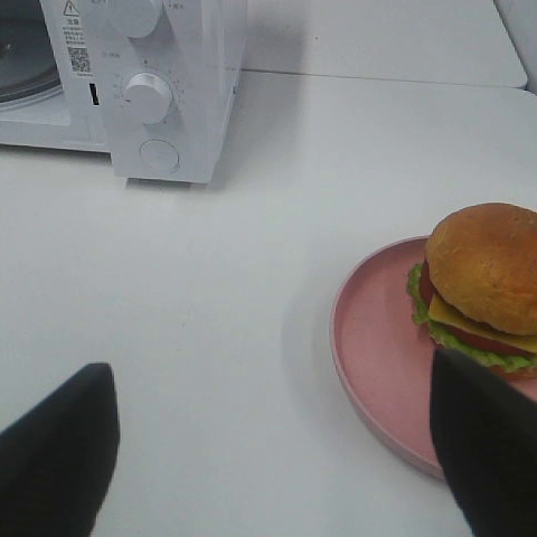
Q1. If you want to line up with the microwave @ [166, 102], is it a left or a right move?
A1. Left

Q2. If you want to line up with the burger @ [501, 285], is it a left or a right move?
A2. Right

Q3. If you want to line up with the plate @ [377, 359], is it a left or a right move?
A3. Right

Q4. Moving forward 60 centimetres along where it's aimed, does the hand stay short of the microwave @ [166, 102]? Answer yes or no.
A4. No

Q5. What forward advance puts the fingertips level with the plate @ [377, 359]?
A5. 257 millimetres

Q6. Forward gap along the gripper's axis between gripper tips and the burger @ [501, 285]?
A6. 226 millimetres

